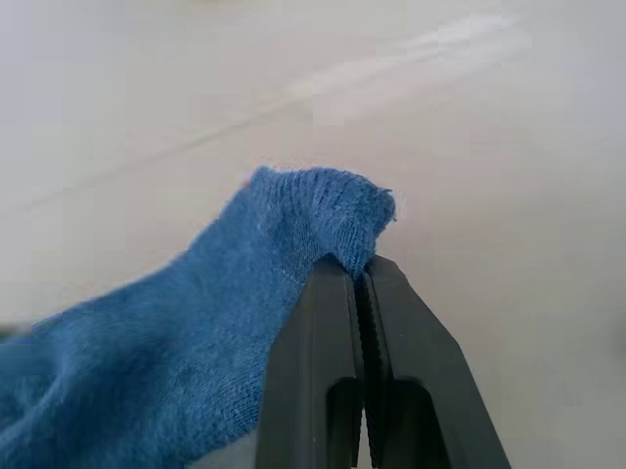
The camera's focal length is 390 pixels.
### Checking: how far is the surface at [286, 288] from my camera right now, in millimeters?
Depth: 108 millimeters.

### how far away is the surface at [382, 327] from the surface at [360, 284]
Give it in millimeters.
That's roughly 15 millimeters.

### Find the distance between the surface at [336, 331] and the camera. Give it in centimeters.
Maybe 6 centimeters.

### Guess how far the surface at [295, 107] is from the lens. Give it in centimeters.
The depth is 26 centimeters.

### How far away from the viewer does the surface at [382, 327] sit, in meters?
Roughly 0.07 meters.

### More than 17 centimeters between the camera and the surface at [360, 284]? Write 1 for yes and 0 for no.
0

